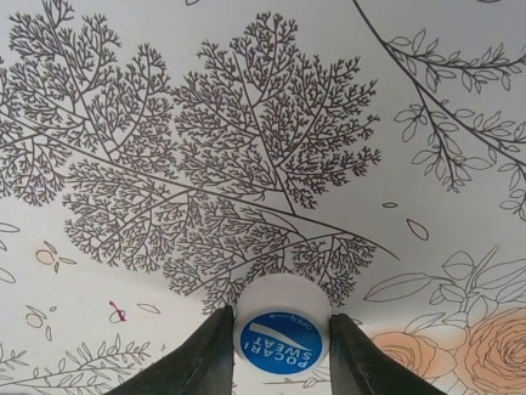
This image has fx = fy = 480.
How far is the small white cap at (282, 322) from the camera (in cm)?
14.4
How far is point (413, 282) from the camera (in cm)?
14.4
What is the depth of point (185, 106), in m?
0.12
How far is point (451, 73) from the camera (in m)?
0.11
